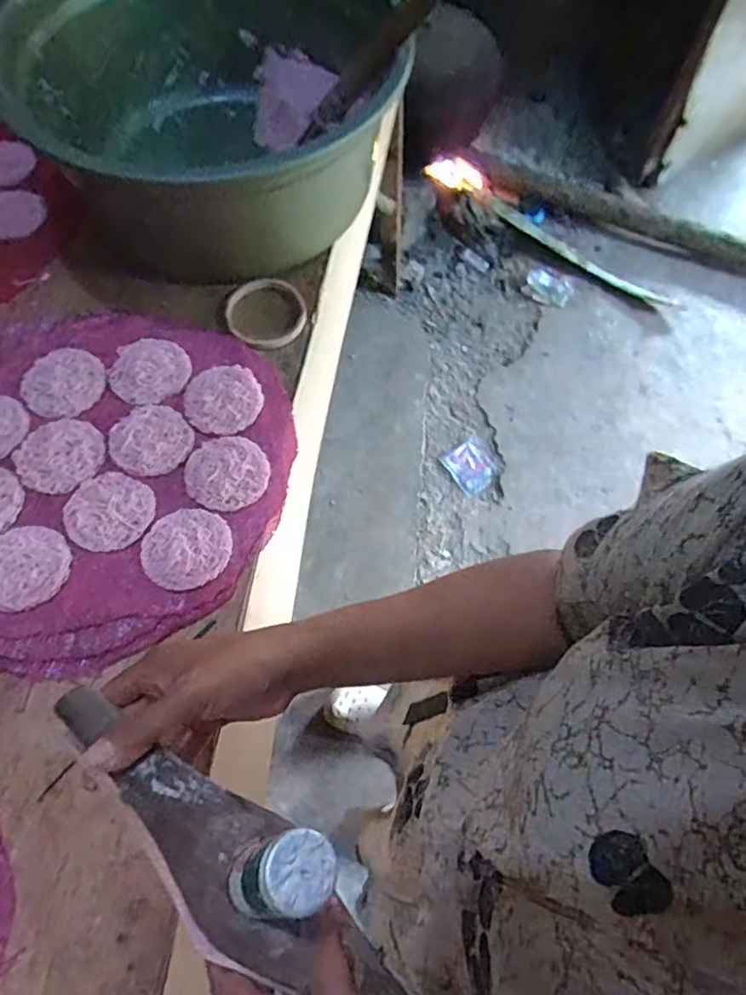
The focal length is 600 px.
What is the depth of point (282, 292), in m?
0.643
